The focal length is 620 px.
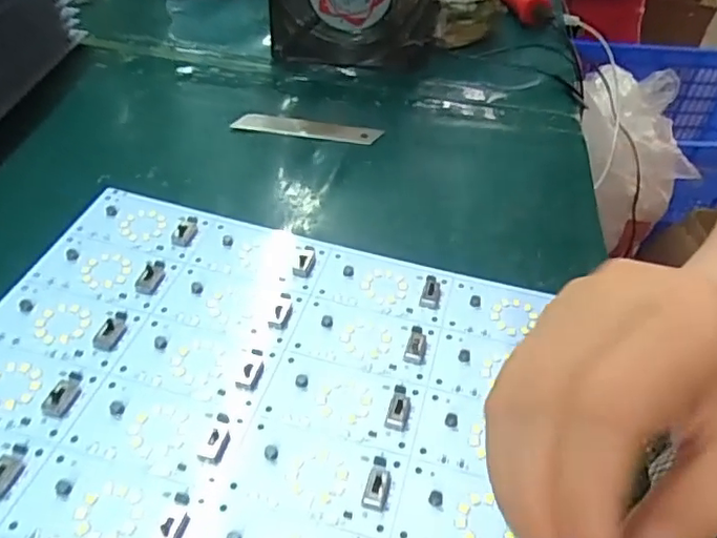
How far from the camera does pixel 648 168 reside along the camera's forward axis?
2.620 ft

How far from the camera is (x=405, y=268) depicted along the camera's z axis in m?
0.293

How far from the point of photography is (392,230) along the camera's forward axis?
35.9 centimetres

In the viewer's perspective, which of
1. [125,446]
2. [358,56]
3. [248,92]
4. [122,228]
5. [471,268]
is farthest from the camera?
[358,56]

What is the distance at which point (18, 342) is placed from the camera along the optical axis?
0.251m

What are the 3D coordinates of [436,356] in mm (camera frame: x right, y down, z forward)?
(33, 37, 258)

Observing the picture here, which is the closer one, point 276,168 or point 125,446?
point 125,446

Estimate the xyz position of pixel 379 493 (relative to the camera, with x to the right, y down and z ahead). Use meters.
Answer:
(0.007, 0.077, 0.211)

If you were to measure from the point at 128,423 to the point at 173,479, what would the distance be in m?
0.029

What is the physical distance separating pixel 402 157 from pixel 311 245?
0.456 ft

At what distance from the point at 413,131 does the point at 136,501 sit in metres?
0.307

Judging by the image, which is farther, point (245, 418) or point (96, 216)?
point (96, 216)

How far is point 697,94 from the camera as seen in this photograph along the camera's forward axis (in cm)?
140.3

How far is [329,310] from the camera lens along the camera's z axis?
0.273m

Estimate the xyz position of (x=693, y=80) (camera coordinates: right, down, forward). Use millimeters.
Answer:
(768, -432, 1386)

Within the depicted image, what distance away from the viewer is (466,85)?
479 mm

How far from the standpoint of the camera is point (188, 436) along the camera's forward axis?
8.93 inches

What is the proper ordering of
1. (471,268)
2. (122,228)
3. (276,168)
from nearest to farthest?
(122,228) < (471,268) < (276,168)

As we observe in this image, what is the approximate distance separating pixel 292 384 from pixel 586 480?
13.5cm

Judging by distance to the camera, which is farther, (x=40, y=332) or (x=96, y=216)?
(x=96, y=216)

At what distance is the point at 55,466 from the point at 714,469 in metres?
0.205

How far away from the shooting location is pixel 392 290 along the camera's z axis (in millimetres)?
283

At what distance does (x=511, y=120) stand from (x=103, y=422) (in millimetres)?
351
